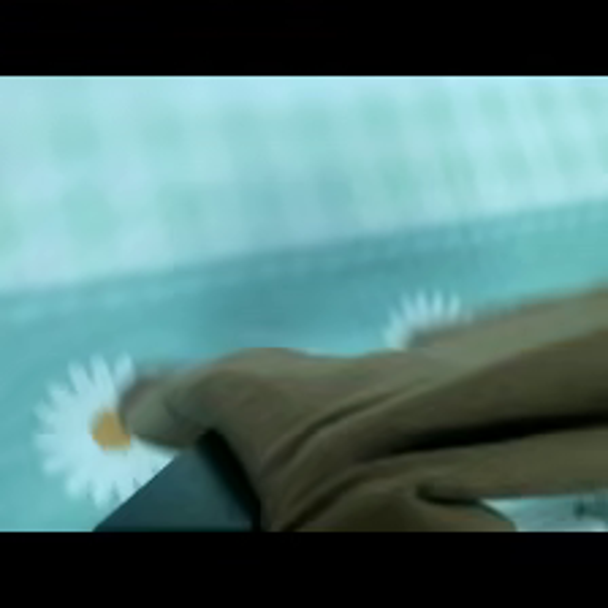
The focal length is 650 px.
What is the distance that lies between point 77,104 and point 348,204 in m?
0.266

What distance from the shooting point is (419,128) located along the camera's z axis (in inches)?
27.59

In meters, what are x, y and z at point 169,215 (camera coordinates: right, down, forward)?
(-0.100, -0.087, 0.574)

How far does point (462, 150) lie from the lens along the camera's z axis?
71.4 cm

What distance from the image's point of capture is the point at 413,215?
66.8 cm

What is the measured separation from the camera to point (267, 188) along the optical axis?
61.7 cm

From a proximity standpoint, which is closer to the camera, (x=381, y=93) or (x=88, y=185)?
(x=88, y=185)

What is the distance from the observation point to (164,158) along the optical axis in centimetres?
58.8

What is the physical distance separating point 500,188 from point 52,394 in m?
0.511

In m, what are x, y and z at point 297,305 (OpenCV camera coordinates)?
(0.013, -0.008, 0.594)

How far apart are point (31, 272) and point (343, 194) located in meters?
0.302

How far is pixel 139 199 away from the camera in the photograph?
0.569m

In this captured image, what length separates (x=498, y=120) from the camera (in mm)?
743

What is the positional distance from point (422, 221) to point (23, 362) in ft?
1.327

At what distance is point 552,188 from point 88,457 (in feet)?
1.897

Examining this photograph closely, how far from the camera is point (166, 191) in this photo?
0.580 meters

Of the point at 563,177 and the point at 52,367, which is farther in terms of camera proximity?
the point at 563,177

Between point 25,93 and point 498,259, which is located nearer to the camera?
point 25,93

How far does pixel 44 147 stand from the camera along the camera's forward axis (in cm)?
55.3

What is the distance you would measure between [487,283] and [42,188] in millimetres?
441

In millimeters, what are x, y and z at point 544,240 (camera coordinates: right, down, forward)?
(289, -82, 722)
